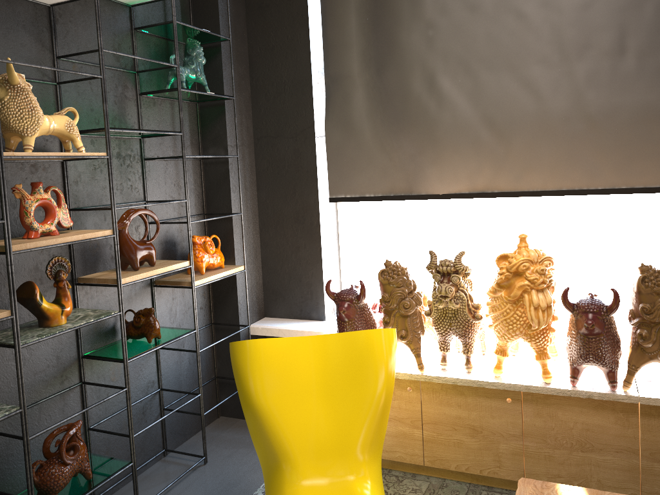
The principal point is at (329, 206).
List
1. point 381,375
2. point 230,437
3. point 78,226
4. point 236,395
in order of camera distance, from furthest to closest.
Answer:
point 236,395
point 230,437
point 78,226
point 381,375

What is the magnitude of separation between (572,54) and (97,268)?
2554 mm

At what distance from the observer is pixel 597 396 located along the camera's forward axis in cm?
234

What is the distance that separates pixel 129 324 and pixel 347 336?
1.20 meters

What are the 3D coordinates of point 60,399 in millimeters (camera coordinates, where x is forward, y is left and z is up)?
(2490, 1176, -846)

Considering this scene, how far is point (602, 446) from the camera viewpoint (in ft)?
7.83

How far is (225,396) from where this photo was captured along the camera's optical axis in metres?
3.54

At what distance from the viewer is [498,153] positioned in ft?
9.99

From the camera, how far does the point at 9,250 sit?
199cm

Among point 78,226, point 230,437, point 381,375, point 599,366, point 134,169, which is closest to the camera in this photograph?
point 381,375

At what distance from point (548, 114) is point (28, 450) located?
8.95 ft

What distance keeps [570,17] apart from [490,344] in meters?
1.71

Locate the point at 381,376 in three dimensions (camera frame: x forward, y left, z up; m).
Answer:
(2.11, -0.19, -0.63)

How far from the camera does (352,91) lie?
3.35 meters

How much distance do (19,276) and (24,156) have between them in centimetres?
56

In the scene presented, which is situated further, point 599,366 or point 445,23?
point 445,23

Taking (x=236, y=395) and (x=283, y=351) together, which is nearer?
(x=283, y=351)

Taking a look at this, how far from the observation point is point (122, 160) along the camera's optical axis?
9.36 feet

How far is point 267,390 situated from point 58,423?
817 mm

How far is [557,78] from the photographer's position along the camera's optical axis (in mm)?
2901

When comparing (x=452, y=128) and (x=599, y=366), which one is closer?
(x=599, y=366)

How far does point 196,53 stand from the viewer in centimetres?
316

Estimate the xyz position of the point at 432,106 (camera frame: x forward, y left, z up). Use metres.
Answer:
(3.14, -0.56, 0.55)
